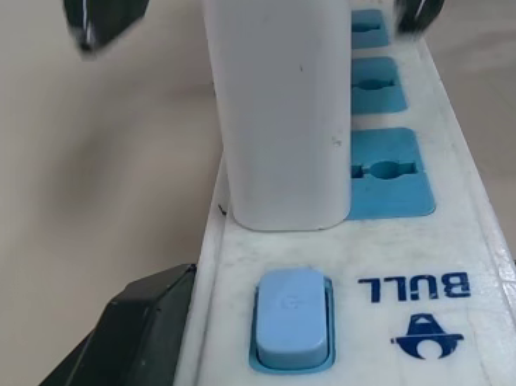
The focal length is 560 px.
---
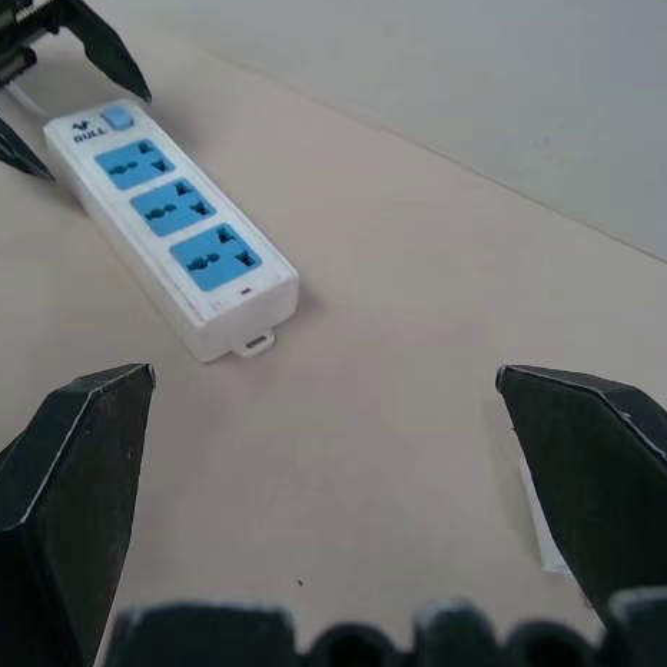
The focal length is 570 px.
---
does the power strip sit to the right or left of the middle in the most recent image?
Left

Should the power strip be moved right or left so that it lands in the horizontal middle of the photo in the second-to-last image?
Left

